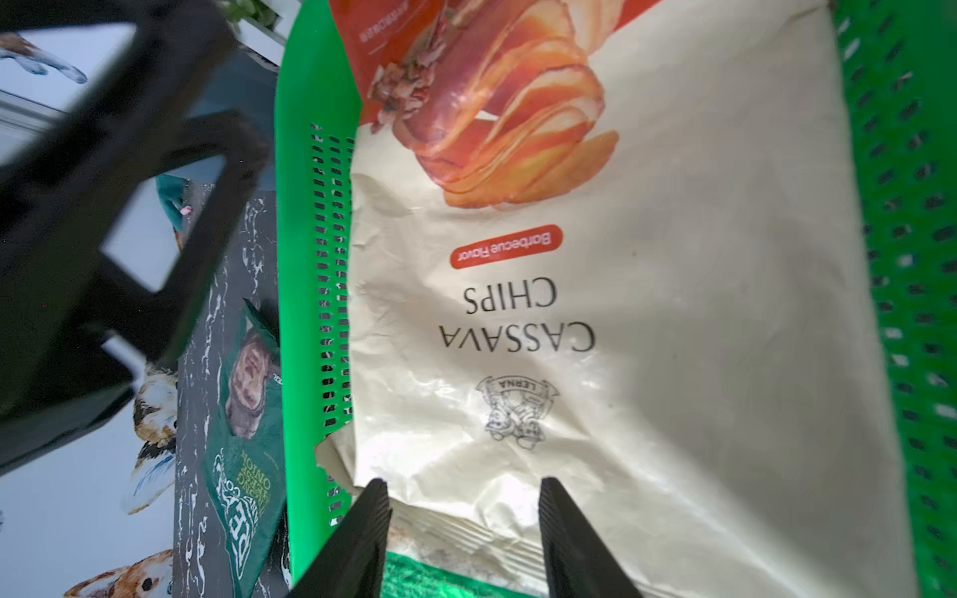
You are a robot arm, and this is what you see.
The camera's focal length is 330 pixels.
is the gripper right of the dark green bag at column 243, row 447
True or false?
true
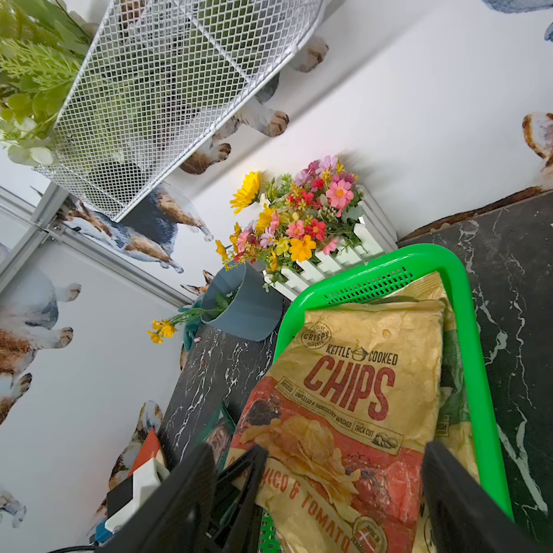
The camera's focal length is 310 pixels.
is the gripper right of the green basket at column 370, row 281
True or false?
false
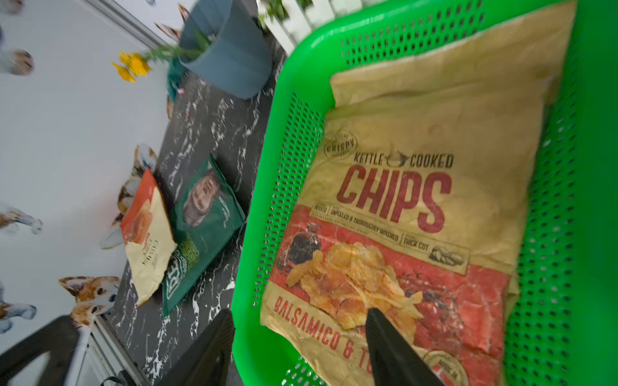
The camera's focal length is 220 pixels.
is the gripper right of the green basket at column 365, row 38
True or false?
false
